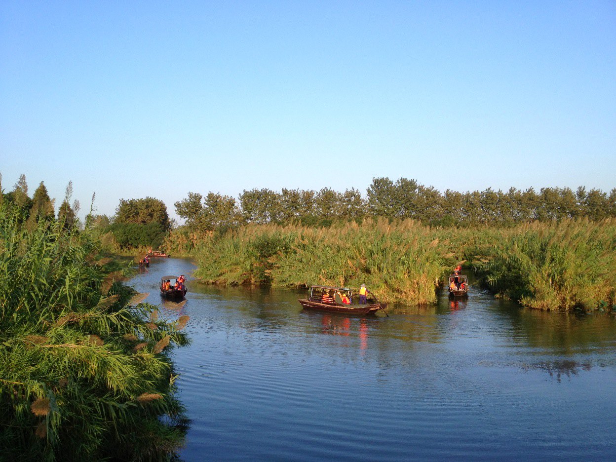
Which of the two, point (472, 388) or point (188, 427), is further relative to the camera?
point (472, 388)

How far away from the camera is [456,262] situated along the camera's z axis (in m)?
33.5

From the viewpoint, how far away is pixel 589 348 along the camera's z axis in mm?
17203

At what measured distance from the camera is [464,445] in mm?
8773

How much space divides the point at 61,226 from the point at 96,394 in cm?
257

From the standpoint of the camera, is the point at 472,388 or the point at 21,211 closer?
the point at 21,211

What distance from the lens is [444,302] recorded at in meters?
28.3

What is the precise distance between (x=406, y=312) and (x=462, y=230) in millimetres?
36480

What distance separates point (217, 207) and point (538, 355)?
64.1 meters

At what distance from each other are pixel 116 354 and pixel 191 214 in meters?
73.1

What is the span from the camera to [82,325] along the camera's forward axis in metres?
6.82

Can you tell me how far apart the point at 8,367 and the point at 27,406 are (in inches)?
20.0

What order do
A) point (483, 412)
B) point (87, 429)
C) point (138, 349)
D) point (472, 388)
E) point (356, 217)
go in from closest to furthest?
point (87, 429), point (138, 349), point (483, 412), point (472, 388), point (356, 217)

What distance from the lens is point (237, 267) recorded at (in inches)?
1522

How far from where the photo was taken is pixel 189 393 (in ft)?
36.4

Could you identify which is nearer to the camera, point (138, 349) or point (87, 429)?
point (87, 429)

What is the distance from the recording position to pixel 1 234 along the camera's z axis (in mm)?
6797

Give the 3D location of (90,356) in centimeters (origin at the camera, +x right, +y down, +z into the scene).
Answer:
(-253, 146, 618)

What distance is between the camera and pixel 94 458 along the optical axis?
611cm

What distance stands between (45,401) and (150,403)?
1605mm

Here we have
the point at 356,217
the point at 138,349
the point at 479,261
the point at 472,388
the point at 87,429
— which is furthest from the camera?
the point at 356,217

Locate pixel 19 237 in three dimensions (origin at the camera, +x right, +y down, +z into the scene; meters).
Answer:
(-3.74, 0.09, 6.88)

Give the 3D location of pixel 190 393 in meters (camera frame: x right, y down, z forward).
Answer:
(-2.45, 3.39, 11.08)
